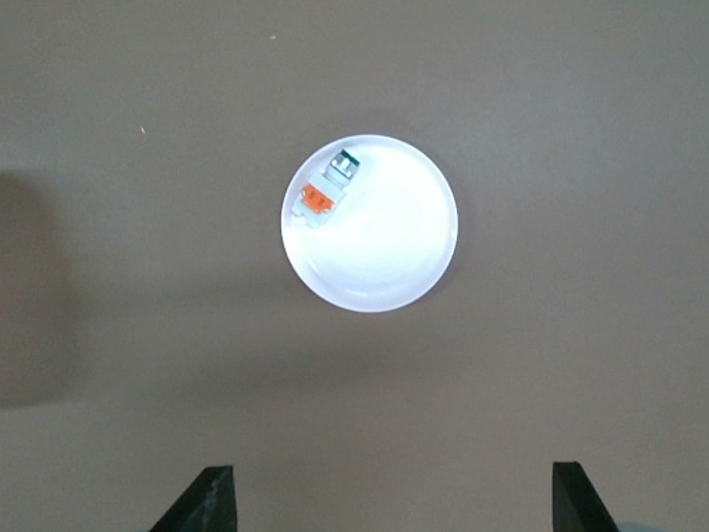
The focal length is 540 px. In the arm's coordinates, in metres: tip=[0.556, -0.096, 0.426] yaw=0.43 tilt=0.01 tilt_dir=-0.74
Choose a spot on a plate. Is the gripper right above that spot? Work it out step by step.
Plate: at (393, 255)
Where the gripper would land: (413, 284)
Offset right in the image ≈ -0.020 m
Offset up in the image ≈ 0.030 m
Image right, in the arm's axes = (cos(yaw), sin(yaw)) = (cos(0.43), sin(0.43)) = (0.909, 0.417)
Image up, in the arm's axes = (-sin(yaw), cos(yaw)) = (-0.417, 0.909)
Move = offset right × image right + offset up × image up = -0.020 × (0.909, 0.417) + 0.030 × (-0.417, 0.909) = (-0.031, 0.019) m
Target = tip + move = (0.556, -0.096) + (-0.031, 0.019) = (0.525, -0.077) m
Length of the move = √((-0.031)² + 0.019²) = 0.036 m
Lined up (within 0.02 m)? 0.036 ≥ 0.02, so no
